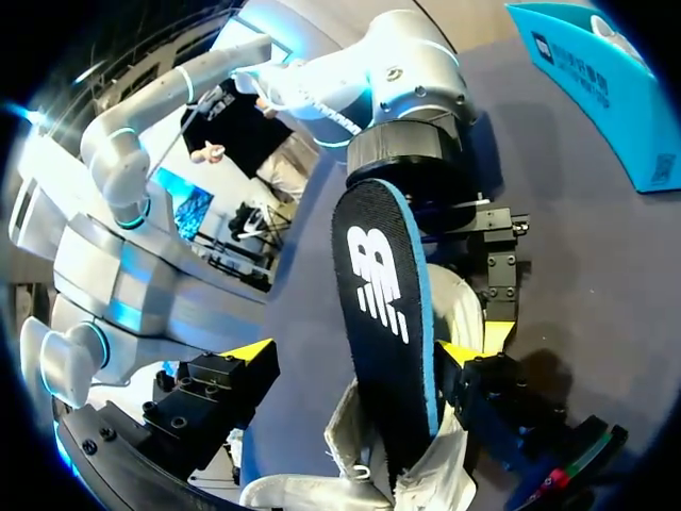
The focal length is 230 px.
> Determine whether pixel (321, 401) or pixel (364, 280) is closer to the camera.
pixel (364, 280)
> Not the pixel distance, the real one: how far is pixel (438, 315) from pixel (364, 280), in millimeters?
around 49 mm
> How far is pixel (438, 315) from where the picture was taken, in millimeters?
around 120 mm
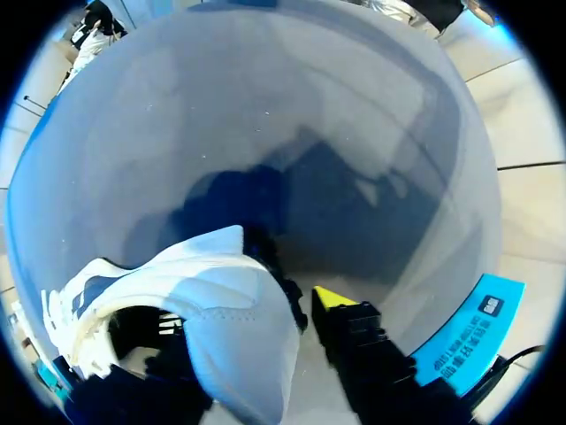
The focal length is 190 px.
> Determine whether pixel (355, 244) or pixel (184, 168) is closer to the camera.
pixel (184, 168)
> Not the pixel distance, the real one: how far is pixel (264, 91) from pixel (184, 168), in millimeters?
around 98 mm
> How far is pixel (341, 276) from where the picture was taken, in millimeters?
around 157 mm
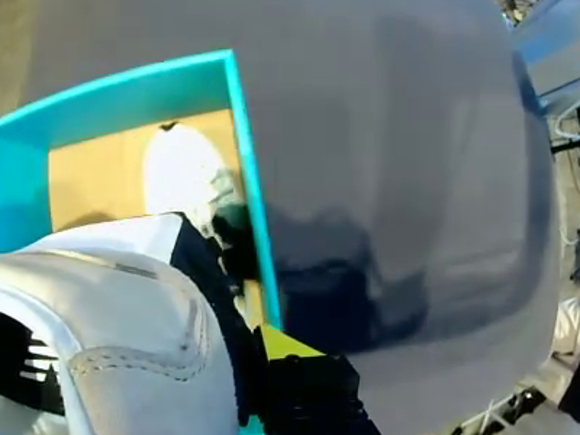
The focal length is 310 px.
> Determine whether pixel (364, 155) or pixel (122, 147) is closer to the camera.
pixel (122, 147)
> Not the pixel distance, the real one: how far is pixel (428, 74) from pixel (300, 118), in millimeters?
around 240 mm
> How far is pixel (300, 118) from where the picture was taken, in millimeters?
around 394 mm
